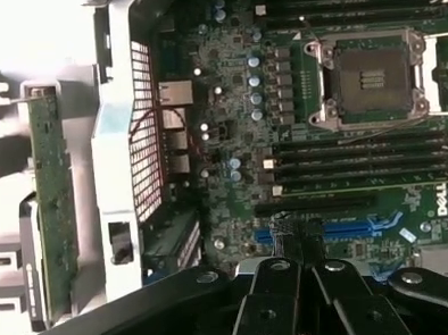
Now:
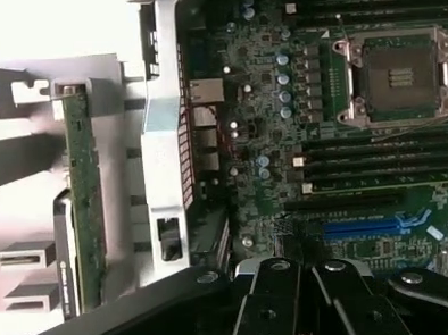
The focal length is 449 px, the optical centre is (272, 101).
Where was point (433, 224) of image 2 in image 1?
[406, 226]
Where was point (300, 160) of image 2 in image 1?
[270, 163]
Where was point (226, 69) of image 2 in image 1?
[197, 72]
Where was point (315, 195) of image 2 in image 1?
[286, 198]
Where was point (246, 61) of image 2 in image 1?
[217, 64]
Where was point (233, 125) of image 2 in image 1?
[204, 127]
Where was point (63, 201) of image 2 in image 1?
[29, 204]
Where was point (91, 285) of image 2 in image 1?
[60, 287]
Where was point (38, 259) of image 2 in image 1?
[8, 261]
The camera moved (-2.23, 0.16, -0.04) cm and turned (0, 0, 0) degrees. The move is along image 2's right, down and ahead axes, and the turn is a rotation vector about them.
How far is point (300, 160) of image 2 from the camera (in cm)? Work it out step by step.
In image 1: (270, 163)
Lens distortion: small
With the camera's turn undone = (270, 163) rotated by (0, 0, 0) degrees = (270, 163)
Parallax in x = 270 - 300 = -30 px
Pixels from centre = 270 - 272 = -2 px
Depth = (focal length * move right - pixels from centre * move ahead) / parallax = (449 * (-2.23) - (-2) * (-0.04)) / (-30) = (-1001.27 - 0.08) / (-30) = -1001.35 / (-30) = 33.4 cm
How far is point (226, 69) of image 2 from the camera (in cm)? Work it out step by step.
In image 1: (197, 72)
Lens distortion: small
With the camera's turn undone = (197, 72) rotated by (0, 0, 0) degrees = (197, 72)
Parallax in x = 197 - 226 = -29 px
Pixels from centre = 197 - 272 = -75 px
Depth = (focal length * move right - pixels from centre * move ahead) / parallax = (449 * (-2.23) - (-75) * (-0.04)) / (-29) = (-1001.27 - 3) / (-29) = -1004.27 / (-29) = 34.6 cm
